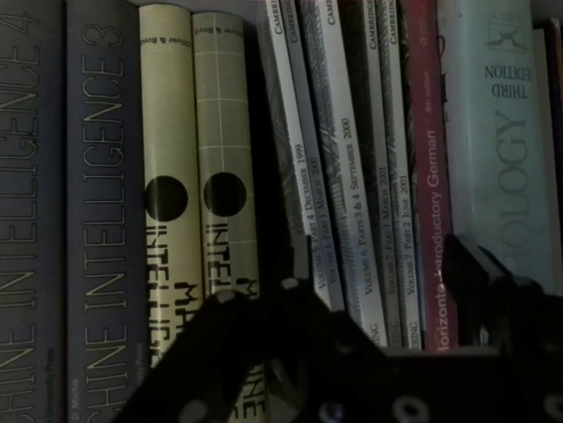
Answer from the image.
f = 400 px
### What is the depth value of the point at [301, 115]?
The point at [301, 115] sits about 18.0 centimeters away.

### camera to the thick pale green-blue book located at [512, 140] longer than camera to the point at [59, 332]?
no

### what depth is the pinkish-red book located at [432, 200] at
17.9 centimeters from the camera.

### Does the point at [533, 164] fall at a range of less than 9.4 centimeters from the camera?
no

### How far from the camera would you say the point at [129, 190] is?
Around 20.7 centimeters.

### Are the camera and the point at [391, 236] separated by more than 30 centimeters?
no

